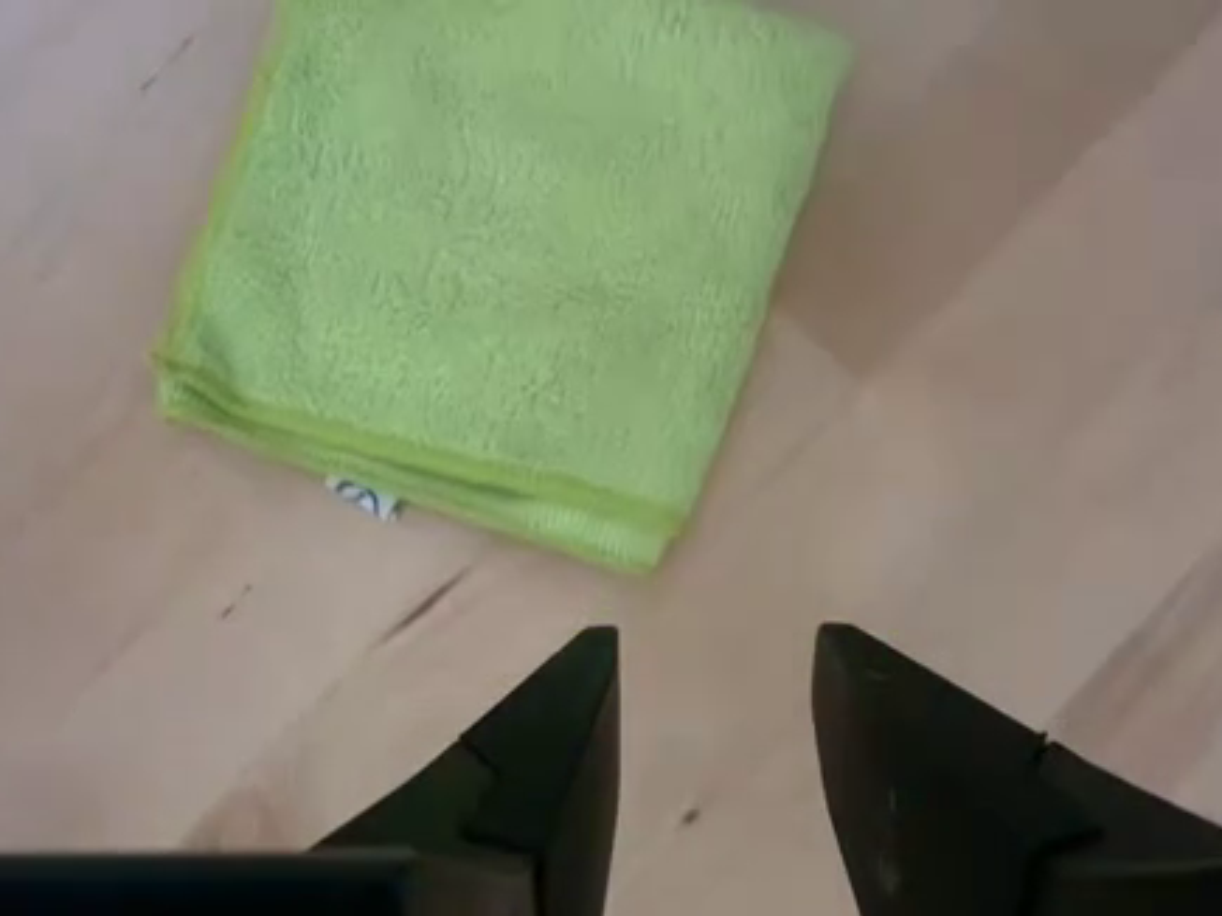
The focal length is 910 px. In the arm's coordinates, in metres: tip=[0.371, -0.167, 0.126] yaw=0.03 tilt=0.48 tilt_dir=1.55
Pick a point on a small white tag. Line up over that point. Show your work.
Small white tag: at (377, 504)
Spot straight below the gripper: (648, 652)
Gap right in the image ~ -0.072 m
Gap up in the image ~ 0.039 m
Image right, in the arm's axes = (cos(yaw), sin(yaw)) = (cos(0.03), sin(0.03)) = (1.000, 0.030)
Image up, in the arm's axes = (-sin(yaw), cos(yaw)) = (-0.030, 1.000)
Move = gap right * image right + gap up * image up = -0.072 * (1.000, 0.030) + 0.039 * (-0.030, 1.000) = (-0.073, 0.037) m
Goal = tip + move = (0.371, -0.167) + (-0.073, 0.037) = (0.298, -0.130) m
Distance to move = sqrt((-0.073)**2 + 0.037**2) = 0.082 m
Lined up before the move (within 0.02 m)? 0.082 >= 0.02, so no
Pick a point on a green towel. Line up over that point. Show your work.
Green towel: at (473, 304)
Spot straight below the gripper: (648, 652)
Gap right in the image ~ -0.046 m
Gap up in the image ~ 0.090 m
Image right, in the arm's axes = (cos(yaw), sin(yaw)) = (cos(0.03), sin(0.03)) = (1.000, 0.030)
Image up, in the arm's axes = (-sin(yaw), cos(yaw)) = (-0.030, 1.000)
Move = gap right * image right + gap up * image up = -0.046 * (1.000, 0.030) + 0.090 * (-0.030, 1.000) = (-0.049, 0.089) m
Goal = tip + move = (0.371, -0.167) + (-0.049, 0.089) = (0.322, -0.078) m
Distance to move = sqrt((-0.049)**2 + 0.089**2) = 0.102 m
Lined up before the move (within 0.02 m)? 0.102 >= 0.02, so no
